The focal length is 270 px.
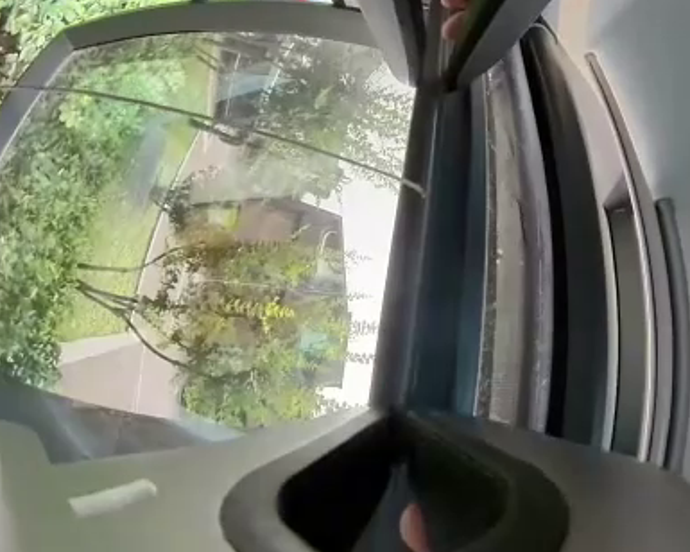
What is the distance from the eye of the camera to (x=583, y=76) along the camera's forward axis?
0.790 ft

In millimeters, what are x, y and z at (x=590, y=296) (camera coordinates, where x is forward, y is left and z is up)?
(142, -170, -15)

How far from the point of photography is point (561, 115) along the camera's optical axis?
183mm

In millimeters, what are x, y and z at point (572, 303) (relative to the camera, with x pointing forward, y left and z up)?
(149, -158, -20)

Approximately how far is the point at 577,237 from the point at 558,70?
21.4 cm

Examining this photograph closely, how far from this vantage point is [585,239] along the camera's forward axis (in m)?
0.153

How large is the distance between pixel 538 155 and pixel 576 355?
17.0cm

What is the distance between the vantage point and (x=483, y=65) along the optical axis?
0.113m

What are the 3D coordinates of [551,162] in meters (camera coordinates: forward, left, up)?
(0.179, -0.172, 0.100)

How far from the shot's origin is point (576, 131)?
0.172 meters

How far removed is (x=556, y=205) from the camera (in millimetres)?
172

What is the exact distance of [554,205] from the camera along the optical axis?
0.173m

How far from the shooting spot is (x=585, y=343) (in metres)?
0.137

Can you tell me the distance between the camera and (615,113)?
0.220 meters
